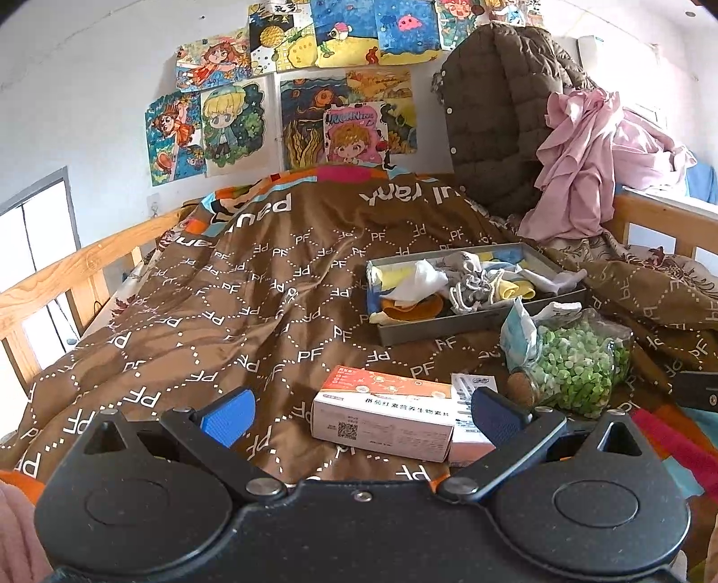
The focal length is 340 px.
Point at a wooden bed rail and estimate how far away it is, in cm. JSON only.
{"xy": [78, 274], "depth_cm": 45.3}
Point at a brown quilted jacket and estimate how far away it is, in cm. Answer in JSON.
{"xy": [499, 77], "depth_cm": 76.3}
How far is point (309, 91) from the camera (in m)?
1.08
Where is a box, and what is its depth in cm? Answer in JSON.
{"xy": [365, 410], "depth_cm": 28.8}
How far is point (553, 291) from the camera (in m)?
0.45
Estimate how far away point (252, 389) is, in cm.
37.0
